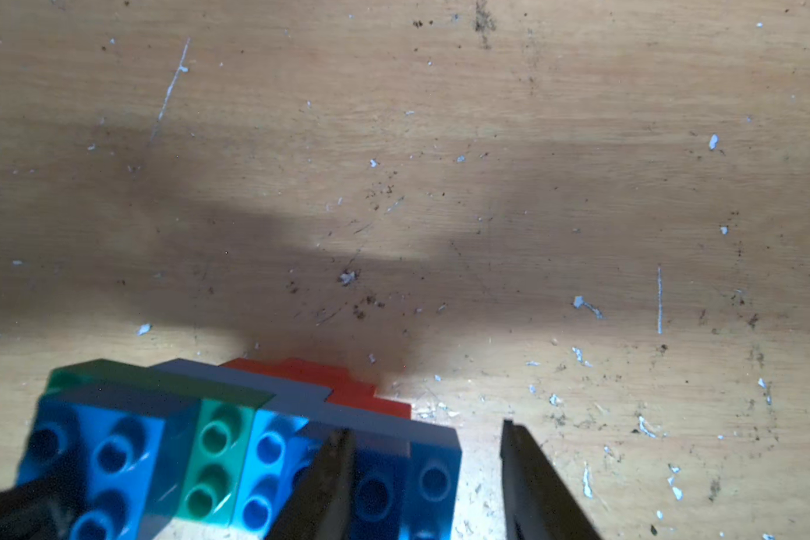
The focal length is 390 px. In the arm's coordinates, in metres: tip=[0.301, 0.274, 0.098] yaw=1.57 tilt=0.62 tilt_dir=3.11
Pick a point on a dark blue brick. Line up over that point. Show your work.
Dark blue brick: pixel (378, 491)
Going straight down, the gripper lands at: (413, 374)
Error right in the picture: about -0.009 m
Error up in the picture: about -0.008 m
Picture right, in the arm's axes = (cos(yaw), sin(yaw)) = (cos(1.57), sin(1.57)) = (0.001, 1.000)
Picture up, in the arm's axes = (-sin(yaw), cos(yaw)) = (-1.000, 0.001)
Move = error right * picture right + error up * picture up = -0.009 * (0.001, 1.000) + (-0.008) * (-1.000, 0.001) = (0.008, -0.009) m
Target = tip + move = (0.301, 0.274) + (0.008, -0.009) = (0.309, 0.265) m
Length of the move = sqrt(0.008^2 + (-0.009)^2) = 0.012 m
Lined up before the move (within 0.02 m)? 0.012 < 0.02, so yes
